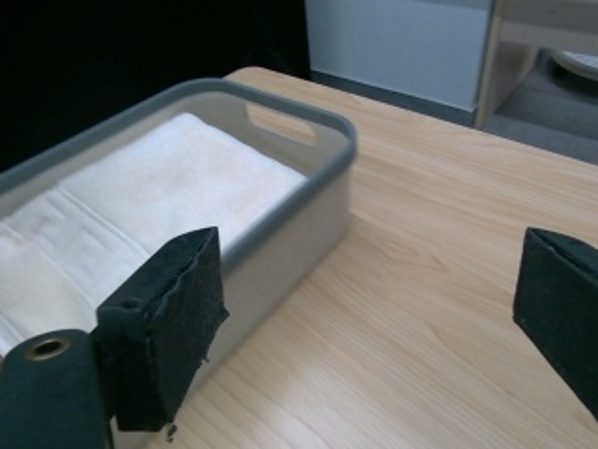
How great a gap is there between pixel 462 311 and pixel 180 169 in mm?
229

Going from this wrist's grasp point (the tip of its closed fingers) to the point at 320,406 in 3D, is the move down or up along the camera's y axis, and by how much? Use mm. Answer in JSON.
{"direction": "down", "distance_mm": 98}

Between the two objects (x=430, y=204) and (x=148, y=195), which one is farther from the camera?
(x=430, y=204)

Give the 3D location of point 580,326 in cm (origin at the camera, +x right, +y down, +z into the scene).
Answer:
(5.1, 1.9, 6.9)

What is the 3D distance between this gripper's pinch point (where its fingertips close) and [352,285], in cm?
18.9

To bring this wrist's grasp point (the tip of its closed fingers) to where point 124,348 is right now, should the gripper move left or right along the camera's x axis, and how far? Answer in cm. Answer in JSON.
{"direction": "left", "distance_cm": 4.5}

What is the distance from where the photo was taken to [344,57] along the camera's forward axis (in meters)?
1.568

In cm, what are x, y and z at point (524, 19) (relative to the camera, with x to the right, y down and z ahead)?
(65.5, -59.6, 112.2)

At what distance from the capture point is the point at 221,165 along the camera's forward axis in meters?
0.319

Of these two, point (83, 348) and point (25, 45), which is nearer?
point (83, 348)

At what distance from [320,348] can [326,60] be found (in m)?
1.563

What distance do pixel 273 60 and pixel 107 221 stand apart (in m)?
1.204

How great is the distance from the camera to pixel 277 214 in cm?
23.4

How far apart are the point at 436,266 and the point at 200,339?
24.6 centimetres

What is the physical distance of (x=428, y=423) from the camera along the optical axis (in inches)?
8.63

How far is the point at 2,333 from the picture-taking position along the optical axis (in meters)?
0.245

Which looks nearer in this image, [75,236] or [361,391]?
[361,391]

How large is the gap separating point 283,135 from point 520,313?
0.305 metres

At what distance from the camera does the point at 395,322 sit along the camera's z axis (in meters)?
0.267

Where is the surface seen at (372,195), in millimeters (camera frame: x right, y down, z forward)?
(67, -26, 364)

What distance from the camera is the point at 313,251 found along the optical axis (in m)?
0.294

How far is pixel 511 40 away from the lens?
3.891 ft

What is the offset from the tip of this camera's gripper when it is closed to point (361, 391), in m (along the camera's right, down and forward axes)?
(0.019, 0.091, 0.128)

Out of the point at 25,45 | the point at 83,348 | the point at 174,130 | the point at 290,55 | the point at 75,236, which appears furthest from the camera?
the point at 290,55

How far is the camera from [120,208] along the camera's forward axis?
0.952ft

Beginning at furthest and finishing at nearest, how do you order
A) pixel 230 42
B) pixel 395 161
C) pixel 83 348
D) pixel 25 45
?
pixel 230 42, pixel 25 45, pixel 395 161, pixel 83 348

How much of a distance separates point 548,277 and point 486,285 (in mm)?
219
